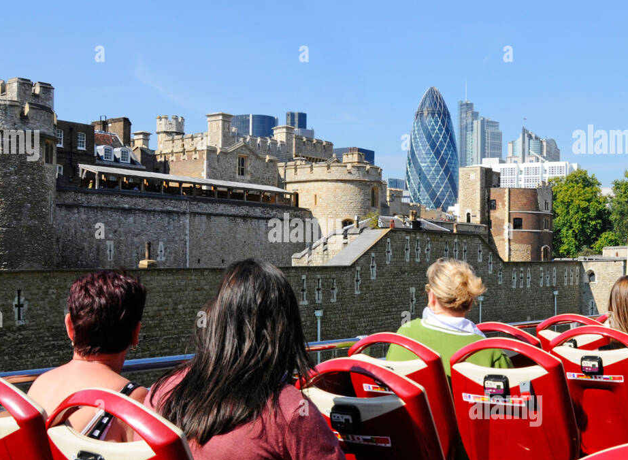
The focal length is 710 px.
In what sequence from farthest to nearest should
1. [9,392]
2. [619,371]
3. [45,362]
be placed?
1. [45,362]
2. [619,371]
3. [9,392]

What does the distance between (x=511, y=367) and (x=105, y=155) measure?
151 ft

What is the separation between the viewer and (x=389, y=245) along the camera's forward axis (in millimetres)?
28668

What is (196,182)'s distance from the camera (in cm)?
4156

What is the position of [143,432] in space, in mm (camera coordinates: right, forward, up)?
(-422, 1743, -502)

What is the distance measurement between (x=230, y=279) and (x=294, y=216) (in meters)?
40.8

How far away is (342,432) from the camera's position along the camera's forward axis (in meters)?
2.55

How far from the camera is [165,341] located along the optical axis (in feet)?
66.7

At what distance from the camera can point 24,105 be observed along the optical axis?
1192 inches

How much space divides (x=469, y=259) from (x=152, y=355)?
1794 cm

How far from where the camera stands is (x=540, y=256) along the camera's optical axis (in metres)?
58.1

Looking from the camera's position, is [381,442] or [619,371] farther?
[619,371]

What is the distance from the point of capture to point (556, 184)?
236 ft

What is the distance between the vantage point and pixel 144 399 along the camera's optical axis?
8.47 ft

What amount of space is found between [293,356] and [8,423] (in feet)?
2.94

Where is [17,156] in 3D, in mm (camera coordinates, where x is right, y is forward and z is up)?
(-12438, 29943, 3060)

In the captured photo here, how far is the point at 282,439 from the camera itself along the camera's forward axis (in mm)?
2072

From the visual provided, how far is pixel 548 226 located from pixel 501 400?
59939 millimetres

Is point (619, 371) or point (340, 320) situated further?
point (340, 320)

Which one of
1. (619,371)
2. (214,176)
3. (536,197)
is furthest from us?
(536,197)

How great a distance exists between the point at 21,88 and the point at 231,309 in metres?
34.3

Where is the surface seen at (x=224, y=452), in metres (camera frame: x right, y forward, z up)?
(-0.27, 2.09, -0.66)

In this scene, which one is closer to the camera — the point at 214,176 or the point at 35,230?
the point at 35,230
